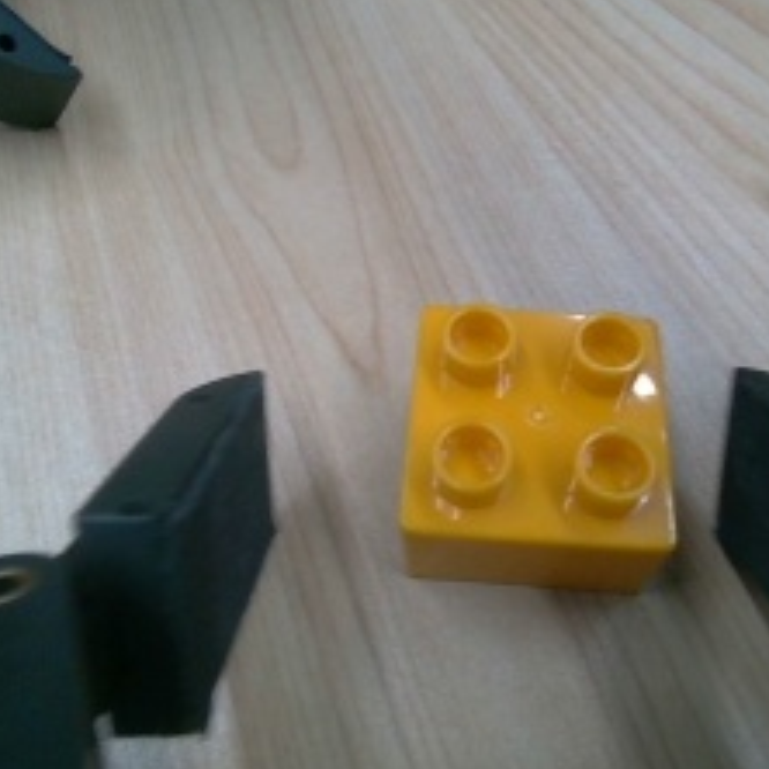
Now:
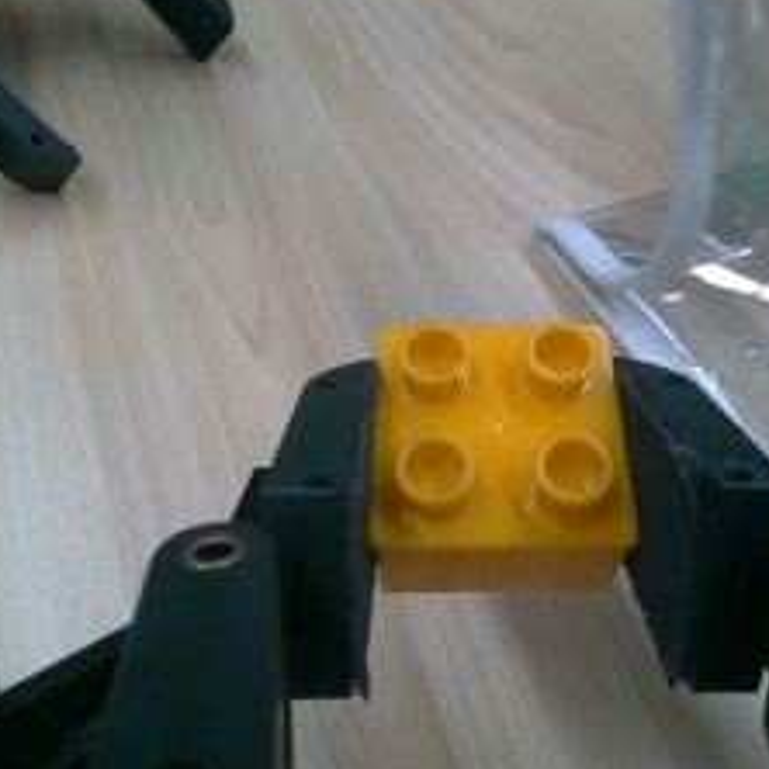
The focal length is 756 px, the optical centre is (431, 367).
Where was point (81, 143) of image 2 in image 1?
[84, 52]
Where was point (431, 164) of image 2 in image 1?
[605, 68]
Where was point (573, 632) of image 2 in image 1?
out of view
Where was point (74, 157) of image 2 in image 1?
[69, 70]
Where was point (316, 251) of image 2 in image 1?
[447, 210]
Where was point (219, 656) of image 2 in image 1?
on the gripper
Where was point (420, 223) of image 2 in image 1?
[602, 161]
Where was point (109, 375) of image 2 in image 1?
[133, 429]
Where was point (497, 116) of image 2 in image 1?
out of view
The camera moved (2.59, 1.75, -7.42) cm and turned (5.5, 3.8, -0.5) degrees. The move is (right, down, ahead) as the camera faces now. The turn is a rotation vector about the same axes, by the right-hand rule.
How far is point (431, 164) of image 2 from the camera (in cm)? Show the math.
In image 1: (605, 68)
Lens distortion: small
Corrected for the turn = (605, 68) rotated by (-5.5, -3.8, 0.5) degrees = (550, 154)
Parallax in x = 550 - 431 = 119 px
Pixels from centre = 550 - 431 = 119 px
Depth = (focal length × move right - pixels from centre × move ahead) / parallax = (756 × 2.59 - 119 × (-7.42)) / 119 = (1958.04 - (-882.98)) / 119 = 2841.02 / 119 = 23.9 cm
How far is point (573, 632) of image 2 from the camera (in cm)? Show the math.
In image 1: out of view, so can't triangulate
Depth by eye ≈ 15.2 cm
